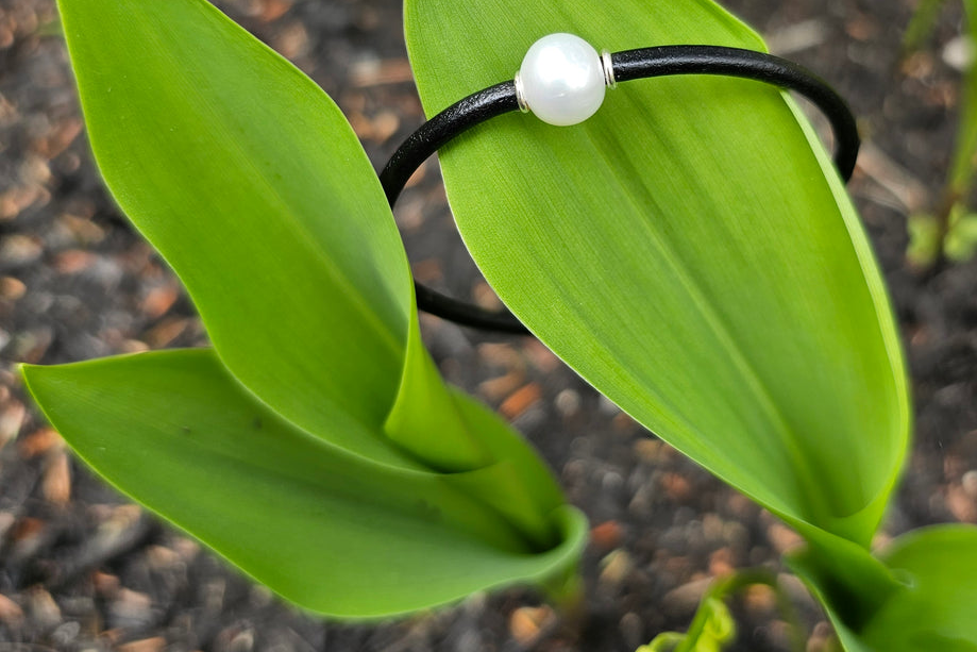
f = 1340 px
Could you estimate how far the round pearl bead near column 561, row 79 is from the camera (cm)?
approx. 17.4 cm

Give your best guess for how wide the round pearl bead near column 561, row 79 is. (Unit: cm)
approx. 1.2 cm

